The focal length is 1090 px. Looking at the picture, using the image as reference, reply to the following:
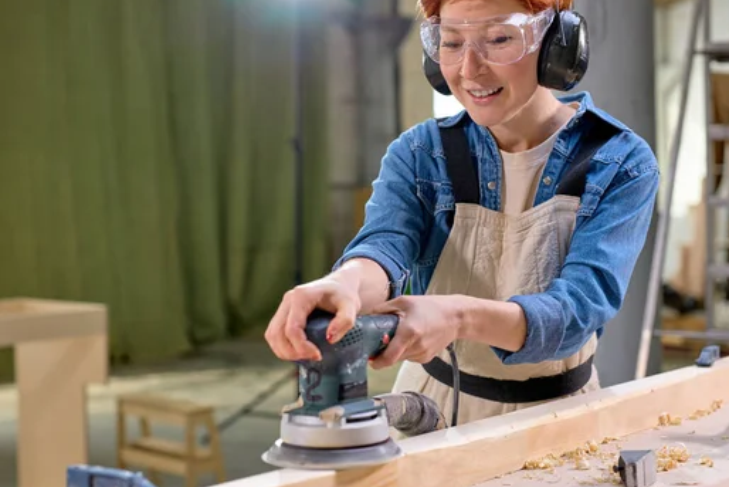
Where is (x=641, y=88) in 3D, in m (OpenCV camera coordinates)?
(0.83, -0.46, 3.27)

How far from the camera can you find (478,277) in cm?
182

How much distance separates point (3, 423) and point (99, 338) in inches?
74.0

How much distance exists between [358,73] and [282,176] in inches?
43.1

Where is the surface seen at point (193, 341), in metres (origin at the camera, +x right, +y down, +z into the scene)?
(-1.32, 0.75, 8.35)

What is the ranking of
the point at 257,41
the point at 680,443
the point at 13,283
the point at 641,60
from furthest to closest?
the point at 257,41 → the point at 13,283 → the point at 641,60 → the point at 680,443

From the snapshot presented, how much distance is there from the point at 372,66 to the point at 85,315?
5.30 meters

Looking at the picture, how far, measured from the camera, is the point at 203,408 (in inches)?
161

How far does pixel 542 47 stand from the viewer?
171cm

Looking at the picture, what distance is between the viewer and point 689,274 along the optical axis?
8.81 m

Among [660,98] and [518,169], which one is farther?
[660,98]

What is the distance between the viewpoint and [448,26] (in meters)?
1.70

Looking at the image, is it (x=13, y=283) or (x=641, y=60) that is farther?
(x=13, y=283)

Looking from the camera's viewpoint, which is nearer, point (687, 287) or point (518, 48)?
point (518, 48)

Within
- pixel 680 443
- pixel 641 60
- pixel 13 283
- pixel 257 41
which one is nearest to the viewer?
pixel 680 443

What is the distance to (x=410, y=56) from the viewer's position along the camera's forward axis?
831cm

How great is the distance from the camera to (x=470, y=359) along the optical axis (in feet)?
5.95

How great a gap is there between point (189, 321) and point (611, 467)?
7011 millimetres

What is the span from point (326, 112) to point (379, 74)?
23.0 inches

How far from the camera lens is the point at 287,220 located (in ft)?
29.4

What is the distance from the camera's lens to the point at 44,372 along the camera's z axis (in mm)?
4134

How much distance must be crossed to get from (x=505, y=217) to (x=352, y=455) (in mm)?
624

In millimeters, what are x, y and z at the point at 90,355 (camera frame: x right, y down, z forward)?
(-1062, 434, 4198)
